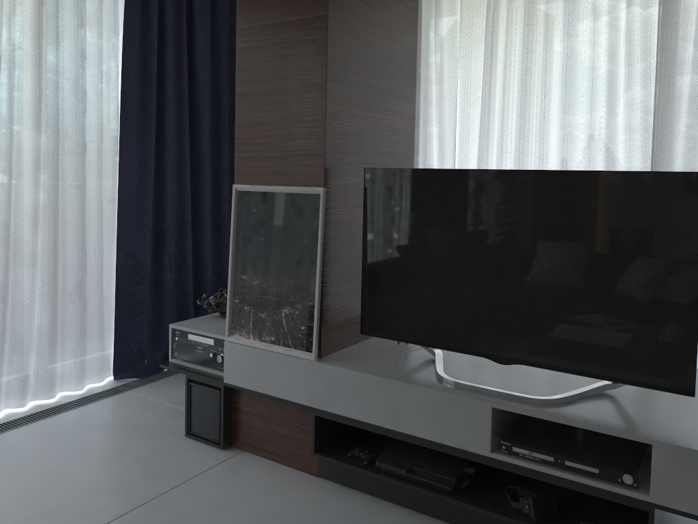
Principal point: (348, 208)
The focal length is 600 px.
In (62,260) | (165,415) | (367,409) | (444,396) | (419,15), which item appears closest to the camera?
(444,396)

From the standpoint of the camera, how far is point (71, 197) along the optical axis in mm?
3341

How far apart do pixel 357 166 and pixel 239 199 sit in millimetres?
546

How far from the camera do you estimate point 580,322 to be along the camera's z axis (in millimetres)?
2057

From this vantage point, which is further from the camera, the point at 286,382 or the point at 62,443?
the point at 62,443

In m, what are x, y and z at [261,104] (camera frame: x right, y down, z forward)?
(-0.38, -0.45, 2.61)

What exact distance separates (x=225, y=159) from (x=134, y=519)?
2.53 metres

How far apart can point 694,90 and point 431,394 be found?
2034mm

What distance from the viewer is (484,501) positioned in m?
2.10

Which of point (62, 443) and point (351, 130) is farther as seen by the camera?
point (62, 443)

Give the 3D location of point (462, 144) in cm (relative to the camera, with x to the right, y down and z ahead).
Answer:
(70, -39, 370)

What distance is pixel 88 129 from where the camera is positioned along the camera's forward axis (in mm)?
3439

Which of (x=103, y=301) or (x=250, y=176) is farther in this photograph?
(x=103, y=301)

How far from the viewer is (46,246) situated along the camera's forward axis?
323 centimetres

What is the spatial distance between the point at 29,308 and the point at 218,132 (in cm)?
169

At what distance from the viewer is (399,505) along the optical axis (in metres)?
2.30

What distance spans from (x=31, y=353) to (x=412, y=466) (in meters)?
2.12

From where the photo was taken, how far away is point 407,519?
221cm

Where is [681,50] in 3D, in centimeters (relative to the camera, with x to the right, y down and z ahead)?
(168, -79, 304)

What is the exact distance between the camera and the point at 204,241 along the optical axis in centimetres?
410

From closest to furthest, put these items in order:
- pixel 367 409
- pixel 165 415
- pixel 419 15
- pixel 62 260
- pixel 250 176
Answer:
pixel 367 409 → pixel 250 176 → pixel 165 415 → pixel 62 260 → pixel 419 15

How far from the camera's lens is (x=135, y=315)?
3.69 metres

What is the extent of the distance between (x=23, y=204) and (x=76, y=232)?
0.32 m
